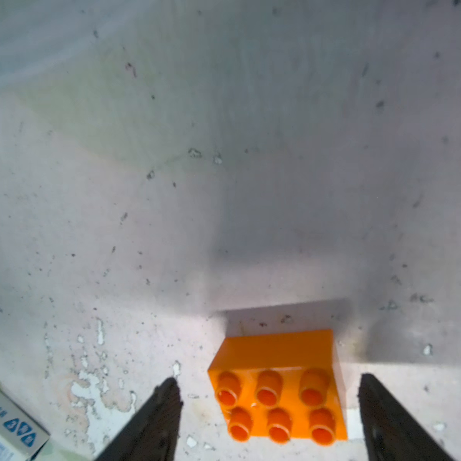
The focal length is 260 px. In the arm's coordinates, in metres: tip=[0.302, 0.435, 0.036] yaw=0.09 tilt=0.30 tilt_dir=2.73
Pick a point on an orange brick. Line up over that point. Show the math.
Orange brick: pixel (278, 399)
Going straight down, the gripper lands at: (265, 386)
Offset right in the image ≈ 0.006 m
Offset up in the image ≈ 0.003 m
Image right, in the arm's axes = (cos(yaw), sin(yaw)) = (cos(0.09), sin(0.09)) = (0.996, 0.090)
Image up, in the arm's axes = (-sin(yaw), cos(yaw)) = (-0.090, 0.996)
Move = offset right * image right + offset up * image up = 0.006 * (0.996, 0.090) + 0.003 * (-0.090, 0.996) = (0.006, 0.004) m
Target = tip + move = (0.302, 0.435) + (0.006, 0.004) = (0.308, 0.439) m
Distance to move = sqrt(0.006^2 + 0.004^2) = 0.007 m
Lined up before the move (within 0.02 m)? 0.007 < 0.02, so yes
